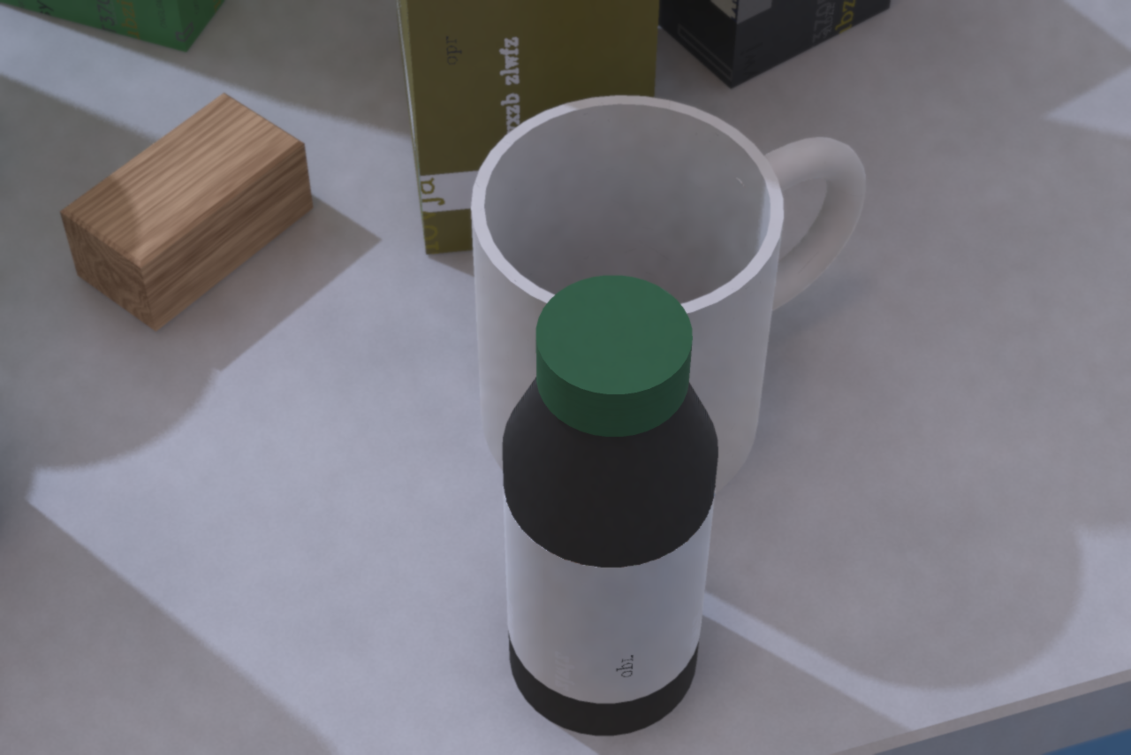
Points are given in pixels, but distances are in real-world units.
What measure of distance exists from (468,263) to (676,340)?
0.584 ft

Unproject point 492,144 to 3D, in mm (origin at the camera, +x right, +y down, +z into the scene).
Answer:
(-19, -61, 523)

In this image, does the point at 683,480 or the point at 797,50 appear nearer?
the point at 683,480

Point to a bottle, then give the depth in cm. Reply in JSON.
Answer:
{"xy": [608, 510], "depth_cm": 39.3}

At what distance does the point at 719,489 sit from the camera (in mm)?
502

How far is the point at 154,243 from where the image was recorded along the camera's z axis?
1.700 ft

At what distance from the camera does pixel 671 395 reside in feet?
1.249

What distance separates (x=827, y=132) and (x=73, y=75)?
225mm

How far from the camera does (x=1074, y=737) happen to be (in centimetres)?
48.6

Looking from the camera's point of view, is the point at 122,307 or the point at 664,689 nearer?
the point at 664,689

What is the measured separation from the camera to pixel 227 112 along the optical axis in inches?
21.62

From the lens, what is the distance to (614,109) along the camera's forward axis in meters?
0.481

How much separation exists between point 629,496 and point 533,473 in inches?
0.80

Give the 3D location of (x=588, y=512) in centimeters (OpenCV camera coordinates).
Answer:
(0.4, 2.7, 39.4)

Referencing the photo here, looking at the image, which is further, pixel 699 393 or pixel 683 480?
pixel 699 393

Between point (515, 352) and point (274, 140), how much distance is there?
12.0 cm

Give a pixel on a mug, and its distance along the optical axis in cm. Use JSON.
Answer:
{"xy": [656, 227], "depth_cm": 51.2}

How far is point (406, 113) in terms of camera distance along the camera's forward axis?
1.931 ft

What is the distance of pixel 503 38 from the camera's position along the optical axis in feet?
1.625
